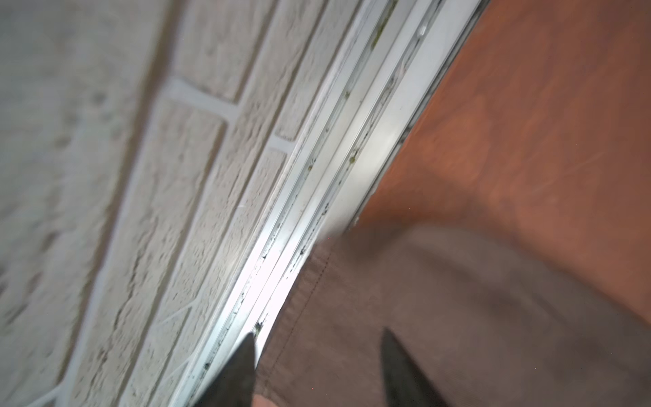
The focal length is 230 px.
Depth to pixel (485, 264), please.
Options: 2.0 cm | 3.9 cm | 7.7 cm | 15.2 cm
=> 15.2 cm
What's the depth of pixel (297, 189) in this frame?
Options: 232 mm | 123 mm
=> 232 mm
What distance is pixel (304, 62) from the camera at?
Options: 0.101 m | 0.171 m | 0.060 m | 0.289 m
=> 0.171 m
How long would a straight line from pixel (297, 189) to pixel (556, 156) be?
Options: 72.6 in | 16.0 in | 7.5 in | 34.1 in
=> 7.5 in
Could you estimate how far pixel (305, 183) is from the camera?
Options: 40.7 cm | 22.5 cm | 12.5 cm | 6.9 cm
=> 22.5 cm
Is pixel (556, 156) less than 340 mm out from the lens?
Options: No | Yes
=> Yes
